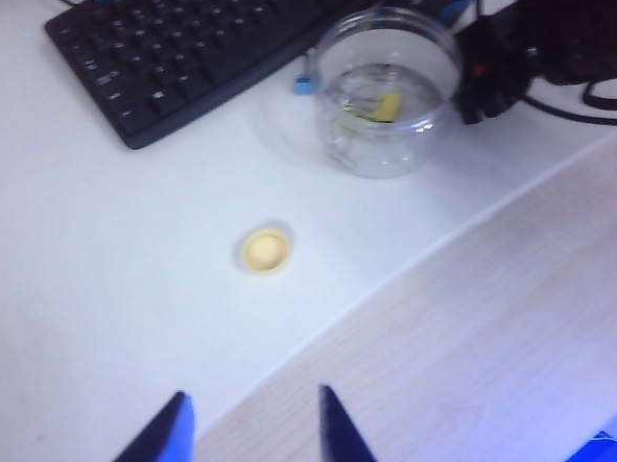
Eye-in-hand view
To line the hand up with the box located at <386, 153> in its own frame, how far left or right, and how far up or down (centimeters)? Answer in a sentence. Aligning the claw with the box located at <386, 153> in the gripper's own frame takes 6.5 cm to the right and 4.2 cm down.
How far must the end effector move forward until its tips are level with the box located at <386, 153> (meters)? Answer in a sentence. Along where the gripper points, the separation between its tips and the box located at <386, 153> is 0.239 m.
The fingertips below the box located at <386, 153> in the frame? Yes.
